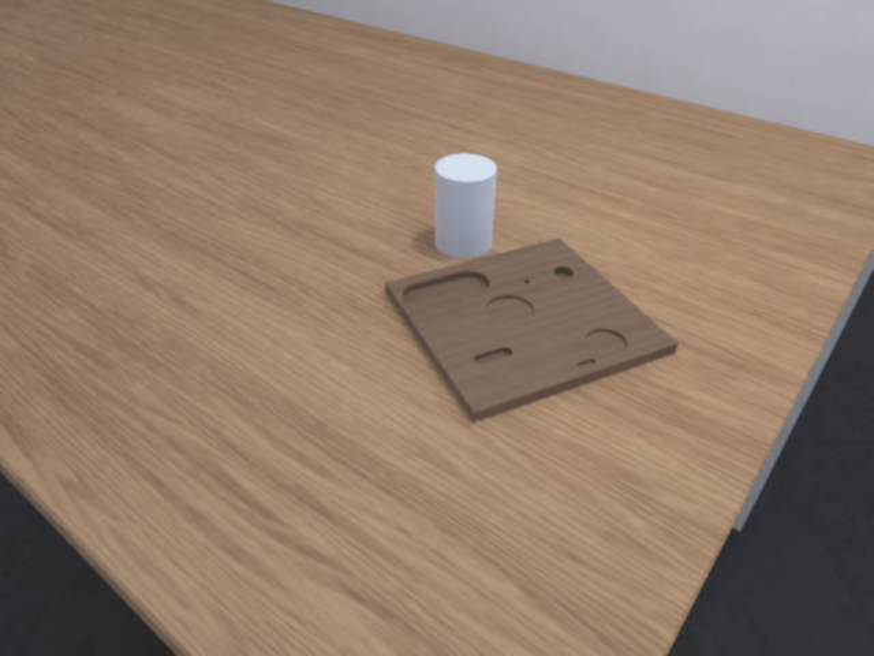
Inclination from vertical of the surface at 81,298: 90°
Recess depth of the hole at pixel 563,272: 8 millimetres
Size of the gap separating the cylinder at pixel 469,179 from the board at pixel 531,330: 18 millimetres
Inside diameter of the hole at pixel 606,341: 35 millimetres
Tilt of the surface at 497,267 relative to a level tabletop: 0°
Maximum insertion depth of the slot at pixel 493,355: 5 millimetres
